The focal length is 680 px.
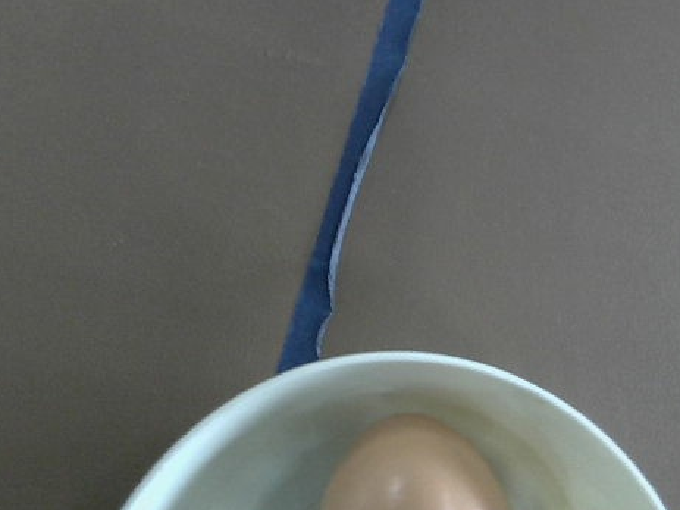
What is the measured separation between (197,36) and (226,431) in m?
0.11

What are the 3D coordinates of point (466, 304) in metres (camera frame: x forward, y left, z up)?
(0.189, -0.035, -0.014)

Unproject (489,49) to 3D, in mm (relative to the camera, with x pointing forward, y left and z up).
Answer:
(202, -45, 62)

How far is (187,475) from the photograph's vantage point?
0.16 m

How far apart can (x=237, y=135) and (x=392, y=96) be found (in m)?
0.05

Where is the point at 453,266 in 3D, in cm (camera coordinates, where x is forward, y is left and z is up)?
(19.1, -3.2, -0.3)

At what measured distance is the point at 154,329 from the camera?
0.19 m

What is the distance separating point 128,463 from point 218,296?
49 millimetres

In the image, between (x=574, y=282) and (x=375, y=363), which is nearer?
(x=375, y=363)

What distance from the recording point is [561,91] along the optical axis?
0.654 feet

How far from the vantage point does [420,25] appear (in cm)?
20.3

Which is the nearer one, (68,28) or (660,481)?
(660,481)

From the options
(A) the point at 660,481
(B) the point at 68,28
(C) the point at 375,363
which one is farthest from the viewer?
(B) the point at 68,28

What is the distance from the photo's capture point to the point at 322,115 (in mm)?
198

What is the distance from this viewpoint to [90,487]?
0.18 metres

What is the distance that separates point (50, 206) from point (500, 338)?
0.13 meters

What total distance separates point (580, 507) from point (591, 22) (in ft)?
0.46

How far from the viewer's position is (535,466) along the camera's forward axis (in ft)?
0.55

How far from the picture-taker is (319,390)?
0.16 metres

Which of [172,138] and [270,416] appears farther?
[172,138]

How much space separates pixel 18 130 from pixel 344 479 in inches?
5.18

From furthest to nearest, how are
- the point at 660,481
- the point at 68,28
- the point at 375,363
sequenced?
the point at 68,28 > the point at 660,481 > the point at 375,363

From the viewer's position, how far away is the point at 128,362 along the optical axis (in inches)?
7.36
